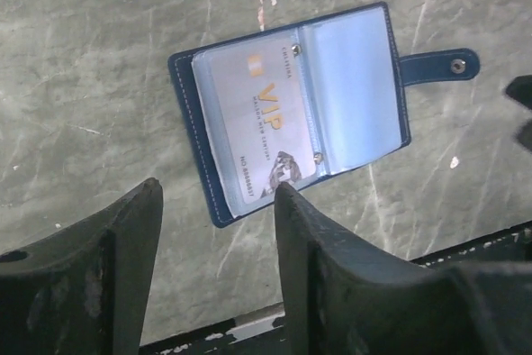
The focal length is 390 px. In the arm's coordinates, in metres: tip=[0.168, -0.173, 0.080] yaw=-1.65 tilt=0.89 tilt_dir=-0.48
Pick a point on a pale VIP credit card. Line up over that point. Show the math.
Pale VIP credit card: pixel (255, 71)
Going straight down, the gripper lands at: (164, 161)
Offset right in the image ≈ 0.048 m
Offset up in the image ≈ 0.050 m
Image right, in the arm's axes = (cos(yaw), sin(yaw)) = (cos(-1.65), sin(-1.65)) = (-0.079, -0.997)
Image up, in the arm's axes = (-sin(yaw), cos(yaw)) = (0.997, -0.079)
Move = offset right · image right + offset up · image up = 0.048 · (-0.079, -0.997) + 0.050 · (0.997, -0.079) = (0.046, -0.052) m
Goal = tip + move = (0.168, -0.173) + (0.046, -0.052) = (0.214, -0.225) m
Distance to move = √(0.046² + (-0.052)²) = 0.069 m
Lined up before the move (within 0.02 m)? 0.069 ≥ 0.02, so no
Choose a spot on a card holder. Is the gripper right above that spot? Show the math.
Card holder: pixel (292, 89)
Going straight down, the gripper lands at: (164, 161)
Offset right in the image ≈ 0.074 m
Offset up in the image ≈ 0.041 m
Image right, in the arm's axes = (cos(yaw), sin(yaw)) = (cos(-1.65), sin(-1.65)) = (-0.079, -0.997)
Image up, in the arm's axes = (-sin(yaw), cos(yaw)) = (0.997, -0.079)
Move = offset right · image right + offset up · image up = 0.074 · (-0.079, -0.997) + 0.041 · (0.997, -0.079) = (0.035, -0.077) m
Goal = tip + move = (0.168, -0.173) + (0.035, -0.077) = (0.203, -0.250) m
Distance to move = √(0.035² + (-0.077)²) = 0.085 m
Lined up (within 0.02 m)? 0.085 ≥ 0.02, so no
